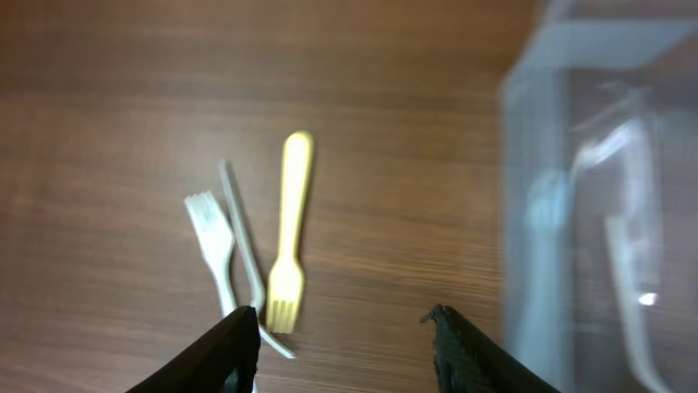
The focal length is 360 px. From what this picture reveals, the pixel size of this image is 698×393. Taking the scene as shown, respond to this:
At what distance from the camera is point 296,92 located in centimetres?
31.0

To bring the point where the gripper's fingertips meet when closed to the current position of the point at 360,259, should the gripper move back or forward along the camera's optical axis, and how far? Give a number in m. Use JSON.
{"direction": "forward", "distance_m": 0.192}

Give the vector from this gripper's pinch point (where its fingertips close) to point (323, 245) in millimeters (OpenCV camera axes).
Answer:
(-21, 5, 196)

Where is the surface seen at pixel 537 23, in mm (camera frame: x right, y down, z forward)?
(162, -150, 303)

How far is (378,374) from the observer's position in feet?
0.902

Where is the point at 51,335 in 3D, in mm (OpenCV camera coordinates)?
(-252, 117, 297)

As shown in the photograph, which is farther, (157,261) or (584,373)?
(157,261)

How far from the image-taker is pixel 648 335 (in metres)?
0.264

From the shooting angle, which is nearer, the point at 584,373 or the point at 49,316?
the point at 584,373

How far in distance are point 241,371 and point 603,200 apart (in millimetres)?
304

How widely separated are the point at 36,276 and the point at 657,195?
1.708 ft

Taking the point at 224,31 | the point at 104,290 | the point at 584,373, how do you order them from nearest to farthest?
the point at 584,373
the point at 104,290
the point at 224,31

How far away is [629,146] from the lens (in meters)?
0.283

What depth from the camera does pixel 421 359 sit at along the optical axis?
274 mm

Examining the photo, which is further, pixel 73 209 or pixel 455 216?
pixel 73 209

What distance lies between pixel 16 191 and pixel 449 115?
1.282 ft

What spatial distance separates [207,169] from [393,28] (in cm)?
20.4

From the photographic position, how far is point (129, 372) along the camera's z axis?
0.288 meters

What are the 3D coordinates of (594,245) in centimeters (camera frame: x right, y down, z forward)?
(19.3, 3.7, 27.6)

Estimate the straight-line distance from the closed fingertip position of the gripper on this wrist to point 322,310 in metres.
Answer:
0.199

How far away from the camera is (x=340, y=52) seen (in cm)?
31.2

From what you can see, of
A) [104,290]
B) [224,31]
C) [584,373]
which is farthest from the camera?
[224,31]

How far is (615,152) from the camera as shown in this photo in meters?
0.284

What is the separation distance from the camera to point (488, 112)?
296 millimetres

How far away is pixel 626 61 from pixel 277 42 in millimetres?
298

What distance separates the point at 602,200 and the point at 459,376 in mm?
271

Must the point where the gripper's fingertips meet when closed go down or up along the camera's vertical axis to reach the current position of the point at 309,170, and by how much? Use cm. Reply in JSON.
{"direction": "up", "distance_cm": 5.6}
